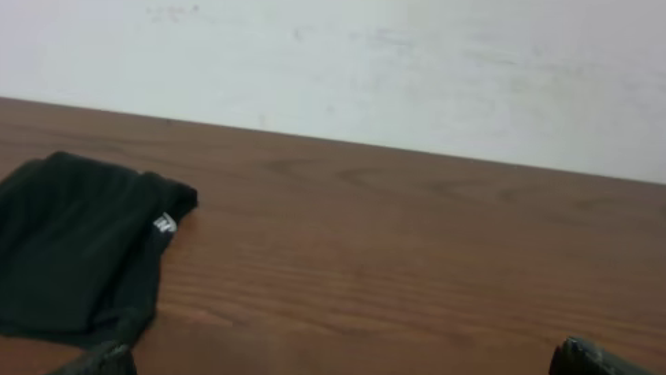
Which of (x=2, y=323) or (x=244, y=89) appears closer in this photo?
(x=2, y=323)

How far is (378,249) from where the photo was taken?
412 millimetres

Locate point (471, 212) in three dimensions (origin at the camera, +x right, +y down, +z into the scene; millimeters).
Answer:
(156, 29, 496)

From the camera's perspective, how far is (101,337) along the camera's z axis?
0.913ft

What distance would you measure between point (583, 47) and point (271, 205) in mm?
431

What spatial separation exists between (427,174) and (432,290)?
221 mm

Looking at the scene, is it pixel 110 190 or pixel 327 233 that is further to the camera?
pixel 327 233

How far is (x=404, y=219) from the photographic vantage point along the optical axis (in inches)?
18.26

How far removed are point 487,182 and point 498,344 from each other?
281 mm

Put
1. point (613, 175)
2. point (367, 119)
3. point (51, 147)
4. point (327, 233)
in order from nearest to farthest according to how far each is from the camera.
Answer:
point (327, 233)
point (51, 147)
point (367, 119)
point (613, 175)

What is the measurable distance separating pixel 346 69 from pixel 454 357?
1.217 ft

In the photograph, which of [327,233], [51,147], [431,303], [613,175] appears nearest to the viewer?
[431,303]

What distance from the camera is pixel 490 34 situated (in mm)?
538

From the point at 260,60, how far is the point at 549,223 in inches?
15.46

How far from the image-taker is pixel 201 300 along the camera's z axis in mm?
325

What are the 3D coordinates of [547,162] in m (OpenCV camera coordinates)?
(0.307, -0.036, 0.626)

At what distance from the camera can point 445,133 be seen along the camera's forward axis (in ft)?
1.974

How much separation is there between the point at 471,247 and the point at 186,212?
275 mm

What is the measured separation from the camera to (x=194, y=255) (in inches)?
14.41

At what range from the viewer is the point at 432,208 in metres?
0.490

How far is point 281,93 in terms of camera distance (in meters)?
0.572

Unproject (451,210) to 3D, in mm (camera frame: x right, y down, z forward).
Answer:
(134, 25, 496)
